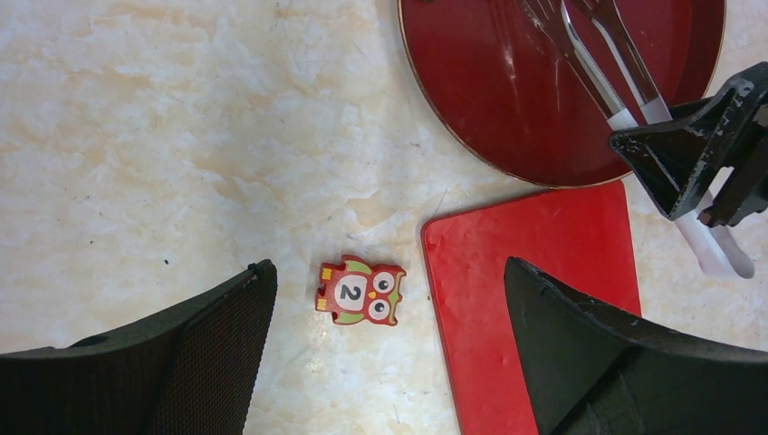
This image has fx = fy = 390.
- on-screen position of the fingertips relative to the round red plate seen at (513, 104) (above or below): below
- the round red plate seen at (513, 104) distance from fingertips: 25.2 cm
